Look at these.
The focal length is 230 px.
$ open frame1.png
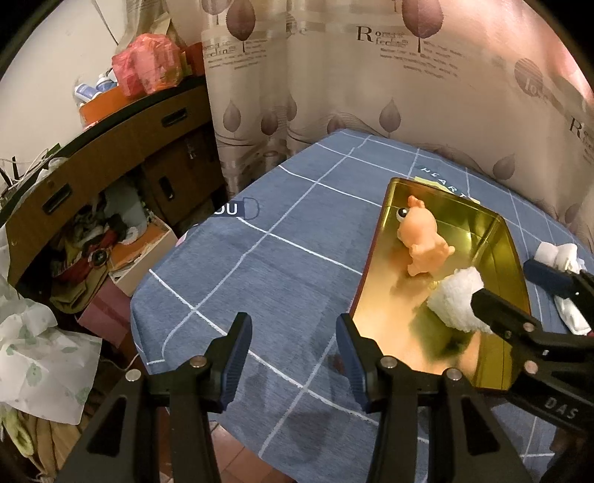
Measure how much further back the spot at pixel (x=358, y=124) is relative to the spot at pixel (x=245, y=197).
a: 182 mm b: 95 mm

a

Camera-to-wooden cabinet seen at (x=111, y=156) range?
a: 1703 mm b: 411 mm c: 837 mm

b

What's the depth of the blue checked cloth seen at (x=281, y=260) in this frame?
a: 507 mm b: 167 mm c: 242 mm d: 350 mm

c

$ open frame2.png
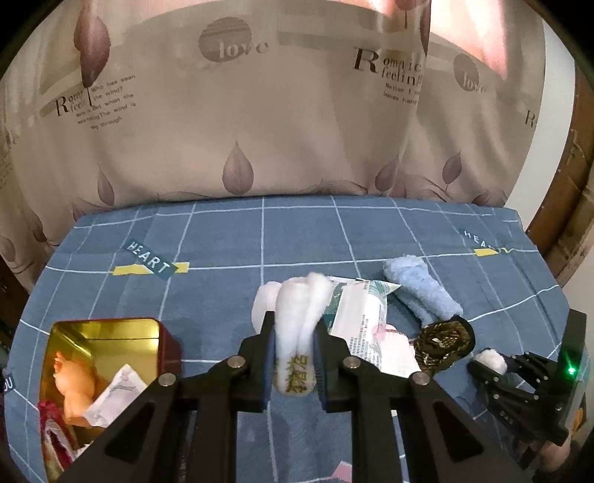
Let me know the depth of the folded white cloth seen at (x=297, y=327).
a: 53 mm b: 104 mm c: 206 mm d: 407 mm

b

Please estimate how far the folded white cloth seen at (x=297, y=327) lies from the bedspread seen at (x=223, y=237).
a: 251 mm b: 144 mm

a

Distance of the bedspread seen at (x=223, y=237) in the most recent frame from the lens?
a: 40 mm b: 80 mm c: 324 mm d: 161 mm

c

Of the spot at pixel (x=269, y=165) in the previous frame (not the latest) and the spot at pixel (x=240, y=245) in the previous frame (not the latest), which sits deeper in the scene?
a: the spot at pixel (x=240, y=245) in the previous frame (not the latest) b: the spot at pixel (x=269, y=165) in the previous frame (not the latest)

b

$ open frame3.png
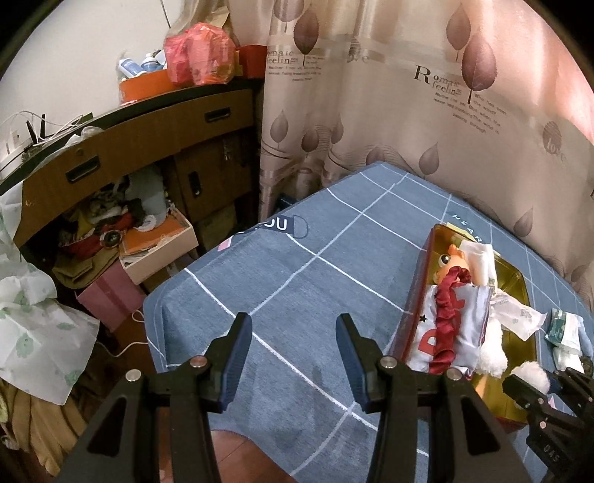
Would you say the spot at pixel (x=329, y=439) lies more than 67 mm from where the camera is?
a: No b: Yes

b

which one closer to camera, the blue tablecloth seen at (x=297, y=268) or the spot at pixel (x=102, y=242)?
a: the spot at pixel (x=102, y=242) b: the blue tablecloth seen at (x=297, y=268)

b

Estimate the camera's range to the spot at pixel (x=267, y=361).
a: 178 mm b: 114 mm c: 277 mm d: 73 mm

a

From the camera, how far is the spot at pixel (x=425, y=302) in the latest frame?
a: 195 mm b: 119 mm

a

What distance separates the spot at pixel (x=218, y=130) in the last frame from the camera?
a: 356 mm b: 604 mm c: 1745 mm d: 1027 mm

b

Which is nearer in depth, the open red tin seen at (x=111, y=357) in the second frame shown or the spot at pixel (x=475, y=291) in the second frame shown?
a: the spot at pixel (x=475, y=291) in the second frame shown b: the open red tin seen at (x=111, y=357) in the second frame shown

b

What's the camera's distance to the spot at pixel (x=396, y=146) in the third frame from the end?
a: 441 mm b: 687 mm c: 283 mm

a

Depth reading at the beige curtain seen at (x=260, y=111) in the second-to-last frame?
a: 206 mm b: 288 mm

b

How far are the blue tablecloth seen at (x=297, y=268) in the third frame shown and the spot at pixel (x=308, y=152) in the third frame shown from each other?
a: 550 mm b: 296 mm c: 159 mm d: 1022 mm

a

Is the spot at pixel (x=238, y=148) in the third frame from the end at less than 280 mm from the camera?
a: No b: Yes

a

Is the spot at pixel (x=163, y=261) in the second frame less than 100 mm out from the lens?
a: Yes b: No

b

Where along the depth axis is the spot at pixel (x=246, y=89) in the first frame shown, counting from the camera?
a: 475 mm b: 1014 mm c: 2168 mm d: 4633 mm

a

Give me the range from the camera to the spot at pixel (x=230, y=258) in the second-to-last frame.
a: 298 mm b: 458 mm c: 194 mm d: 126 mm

a

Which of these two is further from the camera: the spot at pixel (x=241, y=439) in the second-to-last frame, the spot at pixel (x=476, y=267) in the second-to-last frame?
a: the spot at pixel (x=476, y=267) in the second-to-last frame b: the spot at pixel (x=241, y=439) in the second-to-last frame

a

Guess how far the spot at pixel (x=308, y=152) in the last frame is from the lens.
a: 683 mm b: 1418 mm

a

